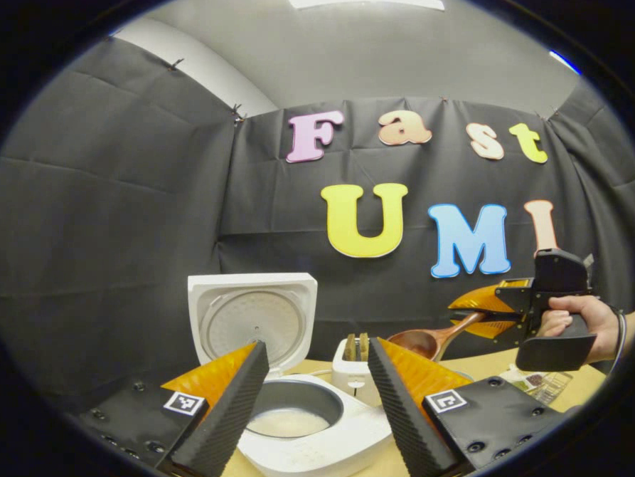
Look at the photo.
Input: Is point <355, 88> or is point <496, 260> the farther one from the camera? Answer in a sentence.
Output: Point <355, 88>, it's more distant.
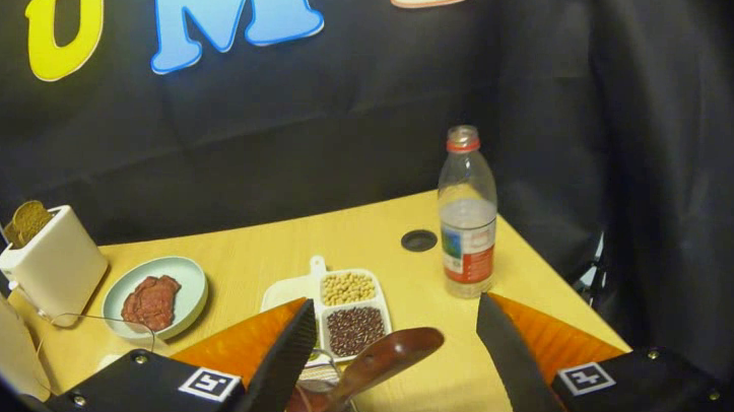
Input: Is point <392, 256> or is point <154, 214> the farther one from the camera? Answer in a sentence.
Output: Point <154, 214>, it's more distant.
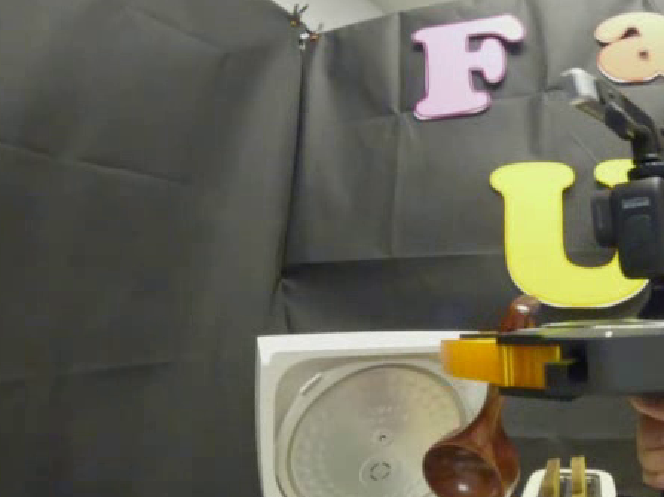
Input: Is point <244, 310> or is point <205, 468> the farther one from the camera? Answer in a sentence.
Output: Point <244, 310>, it's more distant.
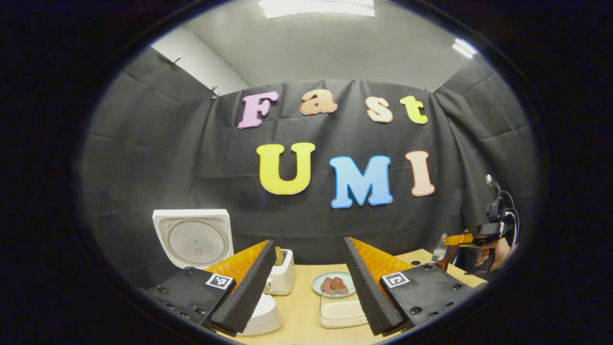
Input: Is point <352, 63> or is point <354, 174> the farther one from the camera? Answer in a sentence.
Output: Point <352, 63>, it's more distant.
